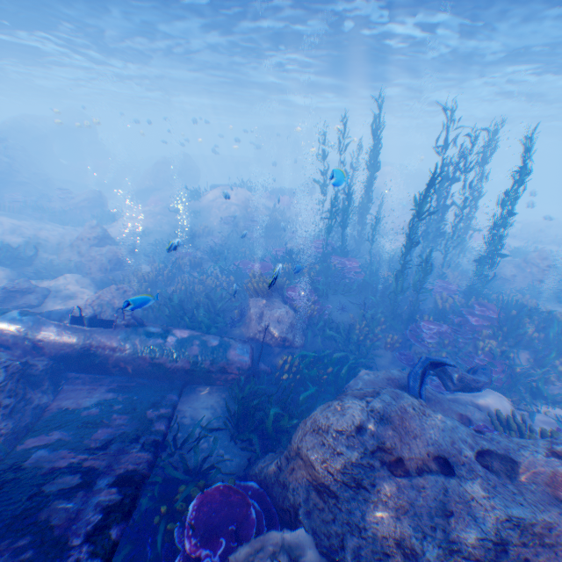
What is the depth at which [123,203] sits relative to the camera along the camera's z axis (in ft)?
109

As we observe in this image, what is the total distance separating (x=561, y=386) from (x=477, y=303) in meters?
3.30

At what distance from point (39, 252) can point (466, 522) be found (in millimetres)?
19476

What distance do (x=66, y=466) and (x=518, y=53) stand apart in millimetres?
27384

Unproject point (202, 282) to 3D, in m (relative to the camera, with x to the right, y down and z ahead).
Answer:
(-3.73, 0.06, 13.34)

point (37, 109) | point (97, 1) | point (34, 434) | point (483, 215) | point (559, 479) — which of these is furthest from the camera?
point (37, 109)

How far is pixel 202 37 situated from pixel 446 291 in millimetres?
20879

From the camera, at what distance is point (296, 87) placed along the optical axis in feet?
92.9

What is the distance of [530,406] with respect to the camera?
26.0ft

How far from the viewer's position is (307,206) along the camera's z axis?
2967cm

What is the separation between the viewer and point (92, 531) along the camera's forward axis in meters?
3.04

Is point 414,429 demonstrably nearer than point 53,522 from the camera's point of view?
No

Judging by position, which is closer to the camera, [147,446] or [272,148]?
[147,446]

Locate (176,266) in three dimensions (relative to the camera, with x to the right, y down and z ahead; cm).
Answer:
(-572, -79, 1532)

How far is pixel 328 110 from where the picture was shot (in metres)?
39.3

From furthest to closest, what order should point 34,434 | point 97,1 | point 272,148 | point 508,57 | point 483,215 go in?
point 272,148
point 483,215
point 508,57
point 97,1
point 34,434

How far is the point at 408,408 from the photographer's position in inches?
203

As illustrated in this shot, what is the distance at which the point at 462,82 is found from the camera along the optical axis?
2345 centimetres

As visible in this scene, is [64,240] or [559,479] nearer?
[559,479]

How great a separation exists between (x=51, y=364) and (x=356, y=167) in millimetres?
17479

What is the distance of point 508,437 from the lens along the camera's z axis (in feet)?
15.9

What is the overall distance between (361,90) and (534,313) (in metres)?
26.4

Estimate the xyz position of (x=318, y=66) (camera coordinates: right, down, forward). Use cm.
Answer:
(288, -1658, 2170)
